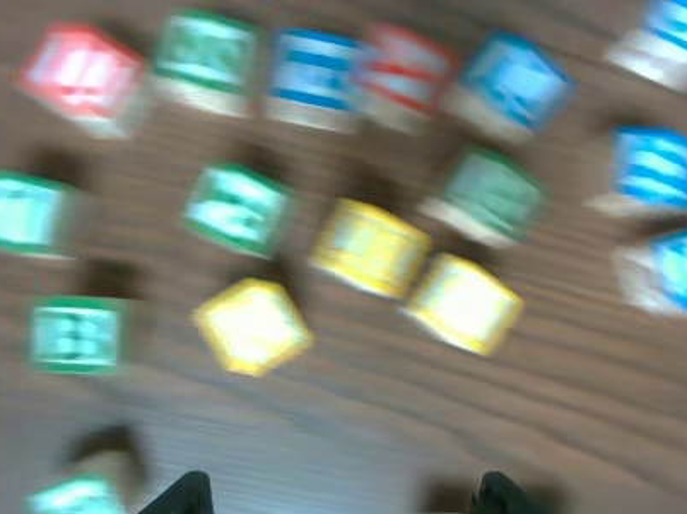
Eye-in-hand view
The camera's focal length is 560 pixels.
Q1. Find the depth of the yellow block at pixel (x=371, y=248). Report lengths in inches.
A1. 9.1 in

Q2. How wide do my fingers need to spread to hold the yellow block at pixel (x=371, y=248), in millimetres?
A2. 33 mm

